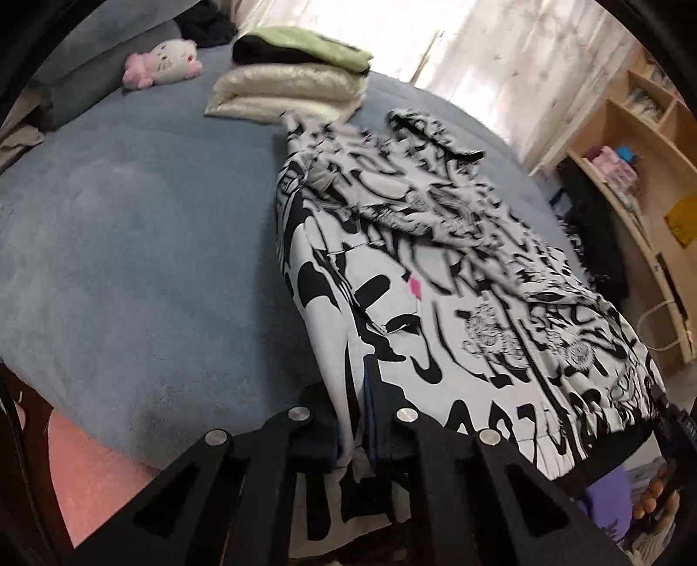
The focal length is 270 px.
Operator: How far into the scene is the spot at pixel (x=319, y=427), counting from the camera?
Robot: Around 7.6 cm
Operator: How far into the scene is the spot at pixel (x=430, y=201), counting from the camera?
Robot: Around 37.6 cm
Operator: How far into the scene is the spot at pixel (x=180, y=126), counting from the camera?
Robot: Around 32.9 cm
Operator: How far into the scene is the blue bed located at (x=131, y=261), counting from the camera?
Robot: Around 19.5 cm
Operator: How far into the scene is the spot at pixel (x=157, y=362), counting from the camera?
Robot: Around 16.6 cm
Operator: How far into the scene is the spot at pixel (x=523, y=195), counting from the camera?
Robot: Around 69.7 cm
